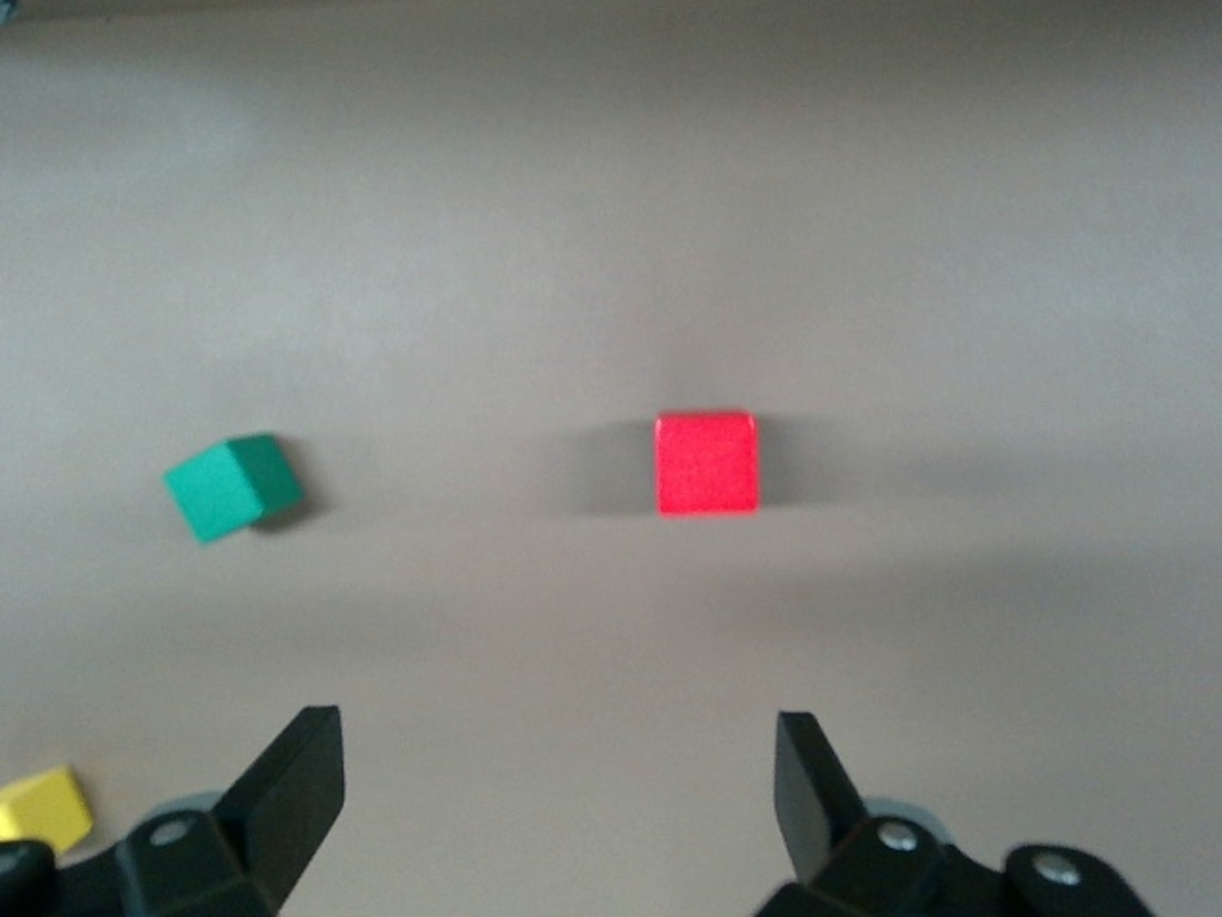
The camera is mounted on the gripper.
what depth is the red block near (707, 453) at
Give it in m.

Close to 0.398 m.

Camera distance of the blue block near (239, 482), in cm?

The depth is 43.7 cm.

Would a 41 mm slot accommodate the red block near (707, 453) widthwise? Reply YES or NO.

NO

